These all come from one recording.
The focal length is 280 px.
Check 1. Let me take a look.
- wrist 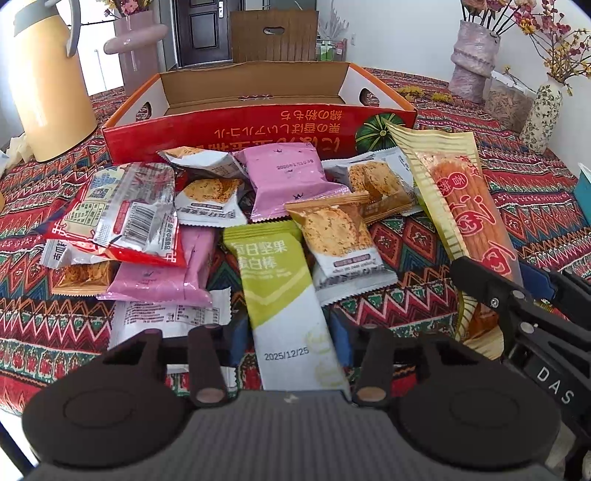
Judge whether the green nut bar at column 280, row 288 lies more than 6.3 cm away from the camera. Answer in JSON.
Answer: {"answer": true}
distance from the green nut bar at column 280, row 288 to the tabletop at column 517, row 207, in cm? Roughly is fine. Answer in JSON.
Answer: {"answer_cm": 32}
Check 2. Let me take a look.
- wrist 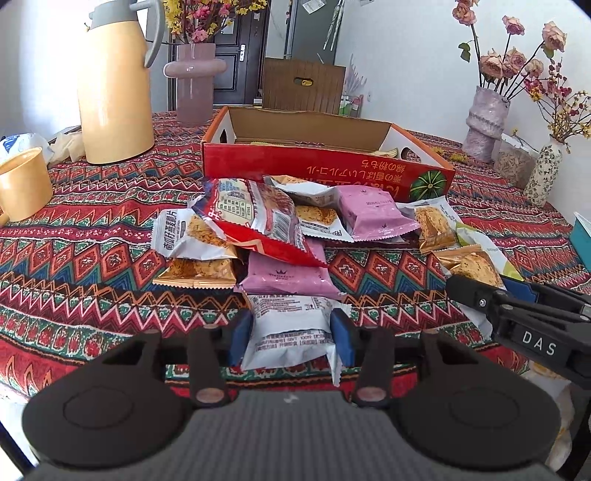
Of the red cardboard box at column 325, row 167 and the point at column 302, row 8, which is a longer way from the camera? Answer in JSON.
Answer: {"answer": "point at column 302, row 8"}
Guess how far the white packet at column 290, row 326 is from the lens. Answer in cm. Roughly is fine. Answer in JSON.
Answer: {"answer_cm": 14}
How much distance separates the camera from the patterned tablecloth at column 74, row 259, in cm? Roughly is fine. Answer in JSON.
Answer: {"answer_cm": 21}
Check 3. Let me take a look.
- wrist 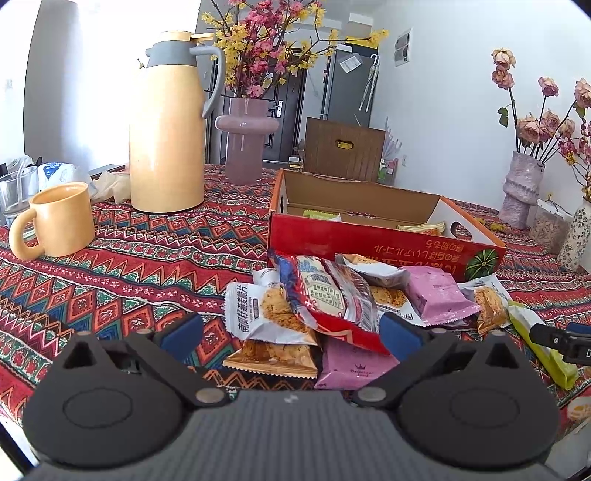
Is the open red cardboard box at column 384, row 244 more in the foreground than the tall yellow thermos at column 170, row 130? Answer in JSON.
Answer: {"answer": true}
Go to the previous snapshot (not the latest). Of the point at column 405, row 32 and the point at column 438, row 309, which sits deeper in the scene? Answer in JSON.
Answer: {"answer": "point at column 405, row 32"}
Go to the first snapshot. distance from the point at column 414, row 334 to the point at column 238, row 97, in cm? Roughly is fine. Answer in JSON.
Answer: {"answer_cm": 43}
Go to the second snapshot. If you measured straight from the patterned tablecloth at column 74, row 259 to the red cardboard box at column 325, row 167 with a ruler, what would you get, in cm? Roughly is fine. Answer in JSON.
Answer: {"answer_cm": 28}
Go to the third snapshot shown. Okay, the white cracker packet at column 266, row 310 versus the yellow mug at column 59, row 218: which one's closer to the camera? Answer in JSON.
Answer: {"answer": "white cracker packet"}
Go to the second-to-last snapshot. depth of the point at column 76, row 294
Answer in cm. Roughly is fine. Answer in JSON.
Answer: {"answer_cm": 18}
